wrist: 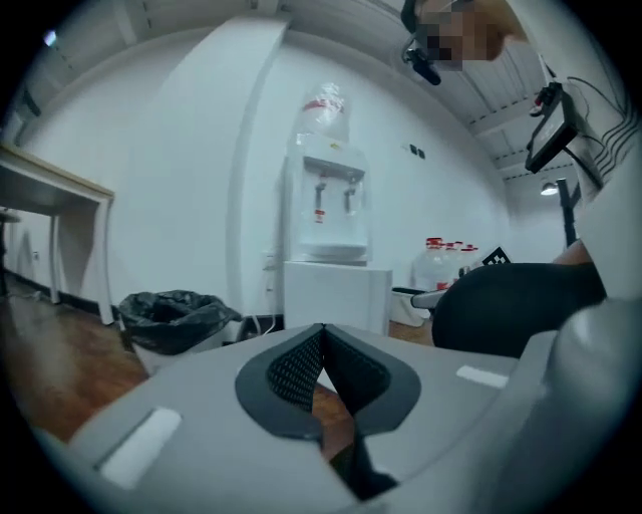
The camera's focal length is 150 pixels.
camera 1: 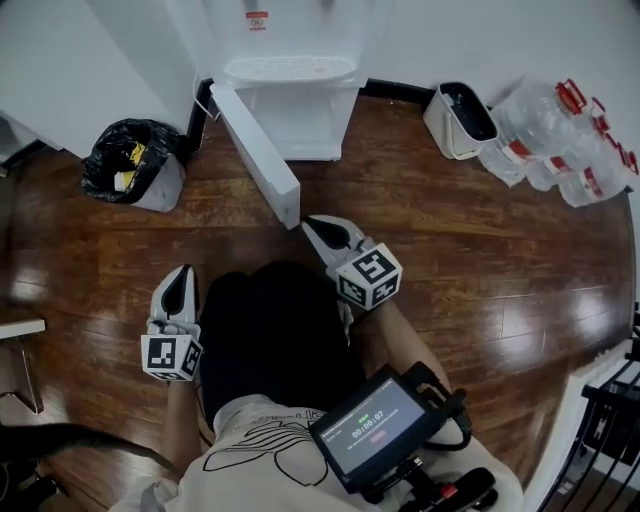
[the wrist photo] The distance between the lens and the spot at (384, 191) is 38.2 in.
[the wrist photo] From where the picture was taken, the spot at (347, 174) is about 20.4 in away.
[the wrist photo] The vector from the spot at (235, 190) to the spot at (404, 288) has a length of 44.3 in.
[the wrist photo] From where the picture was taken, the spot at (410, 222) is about 41.2 in away.
